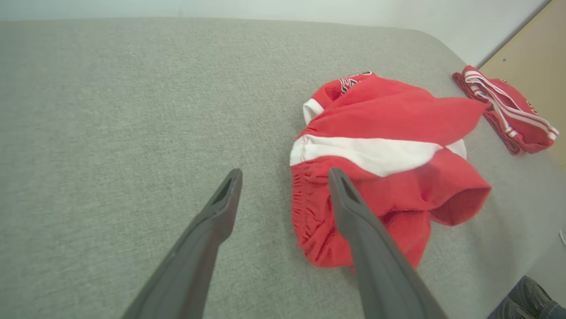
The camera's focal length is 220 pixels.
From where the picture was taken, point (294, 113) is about 23.0 centimetres away.
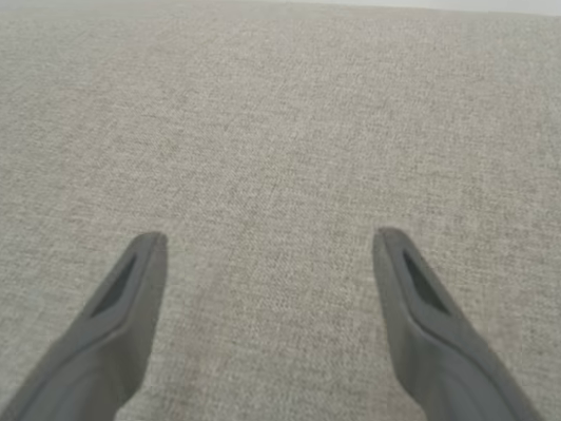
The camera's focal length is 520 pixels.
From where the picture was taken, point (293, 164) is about 17.0 centimetres away.
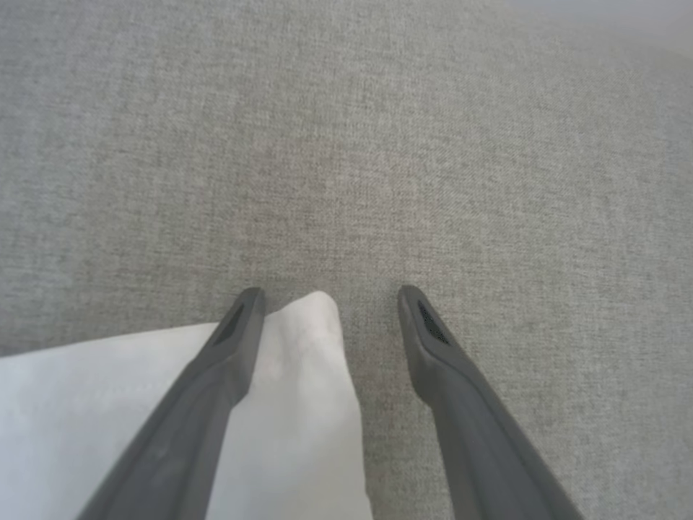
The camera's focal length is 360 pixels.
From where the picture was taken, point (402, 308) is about 10.0 centimetres away.
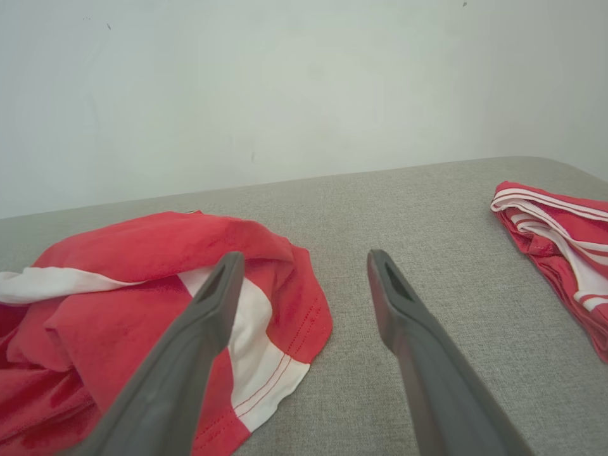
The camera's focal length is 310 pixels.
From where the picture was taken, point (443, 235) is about 27.0 centimetres away.
